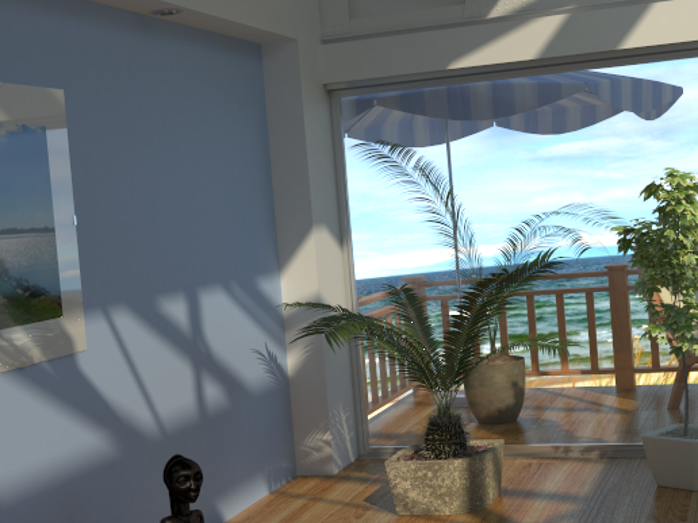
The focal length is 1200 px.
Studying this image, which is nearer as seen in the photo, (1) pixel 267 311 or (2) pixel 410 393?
(1) pixel 267 311

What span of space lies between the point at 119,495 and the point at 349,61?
2.70 metres

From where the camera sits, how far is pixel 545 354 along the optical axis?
20.0 ft

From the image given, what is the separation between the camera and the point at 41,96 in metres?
4.16

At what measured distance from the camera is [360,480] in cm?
591

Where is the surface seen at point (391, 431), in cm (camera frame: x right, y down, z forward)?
(23, 91, 641)

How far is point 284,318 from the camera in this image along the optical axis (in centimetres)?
611

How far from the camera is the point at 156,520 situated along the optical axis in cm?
475

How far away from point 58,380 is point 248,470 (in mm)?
1618

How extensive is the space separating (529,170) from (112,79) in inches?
91.7

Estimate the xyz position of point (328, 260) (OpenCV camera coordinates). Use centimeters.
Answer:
(-11, -1, 619)

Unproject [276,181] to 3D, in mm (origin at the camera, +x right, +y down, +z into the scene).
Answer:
(-366, -404, 6070)

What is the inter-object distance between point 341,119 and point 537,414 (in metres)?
1.85

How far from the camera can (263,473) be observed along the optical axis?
5.75 metres

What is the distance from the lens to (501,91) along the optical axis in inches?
240

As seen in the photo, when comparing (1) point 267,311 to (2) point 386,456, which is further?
(2) point 386,456

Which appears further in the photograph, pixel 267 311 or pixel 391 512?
pixel 267 311

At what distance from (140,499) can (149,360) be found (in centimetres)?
54

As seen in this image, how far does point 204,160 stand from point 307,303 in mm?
801

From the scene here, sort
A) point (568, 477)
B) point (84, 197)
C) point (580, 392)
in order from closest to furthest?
1. point (84, 197)
2. point (568, 477)
3. point (580, 392)

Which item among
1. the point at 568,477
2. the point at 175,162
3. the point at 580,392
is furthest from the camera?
the point at 580,392

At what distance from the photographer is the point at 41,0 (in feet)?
13.8

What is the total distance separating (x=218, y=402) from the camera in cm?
534
